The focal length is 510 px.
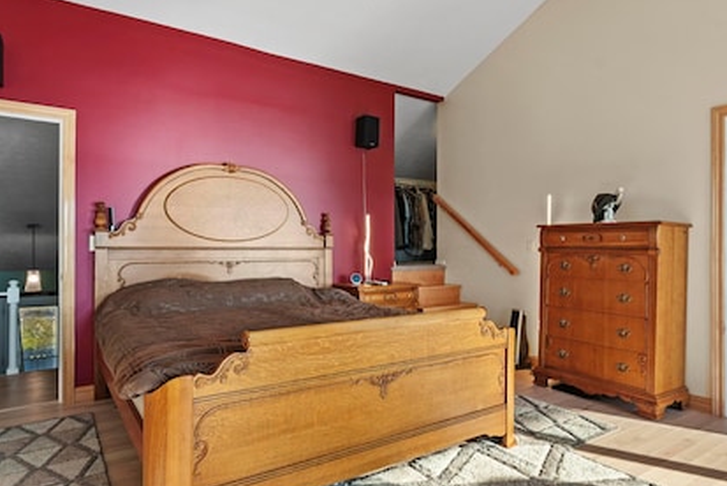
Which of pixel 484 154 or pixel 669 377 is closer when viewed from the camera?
pixel 669 377

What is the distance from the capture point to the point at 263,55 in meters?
4.37

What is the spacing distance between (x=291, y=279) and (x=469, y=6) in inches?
105

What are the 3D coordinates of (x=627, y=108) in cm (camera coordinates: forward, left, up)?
(386, -196, 100)

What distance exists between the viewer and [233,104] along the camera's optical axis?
167 inches

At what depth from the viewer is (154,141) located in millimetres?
3892

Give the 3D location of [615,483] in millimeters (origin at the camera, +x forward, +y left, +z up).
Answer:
(2262, -1123, -1074)

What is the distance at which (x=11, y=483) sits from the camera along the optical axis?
2.26 m

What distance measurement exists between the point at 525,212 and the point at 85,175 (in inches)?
139

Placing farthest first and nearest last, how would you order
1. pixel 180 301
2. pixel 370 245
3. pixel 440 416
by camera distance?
pixel 370 245
pixel 180 301
pixel 440 416

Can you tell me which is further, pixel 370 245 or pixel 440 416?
pixel 370 245

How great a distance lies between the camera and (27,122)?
4458 mm

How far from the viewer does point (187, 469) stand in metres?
1.66

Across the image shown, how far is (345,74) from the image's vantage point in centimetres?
485

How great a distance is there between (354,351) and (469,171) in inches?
134

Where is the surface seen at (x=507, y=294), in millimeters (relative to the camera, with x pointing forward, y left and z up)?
(4715, -1326, -483)

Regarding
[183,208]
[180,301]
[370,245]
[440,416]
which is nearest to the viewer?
[440,416]

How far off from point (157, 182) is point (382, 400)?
2.59 metres

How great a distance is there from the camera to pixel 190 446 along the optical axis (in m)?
1.67

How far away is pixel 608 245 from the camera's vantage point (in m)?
3.49

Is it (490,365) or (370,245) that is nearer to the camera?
(490,365)

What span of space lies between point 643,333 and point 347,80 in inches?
129

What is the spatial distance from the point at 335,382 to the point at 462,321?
761mm
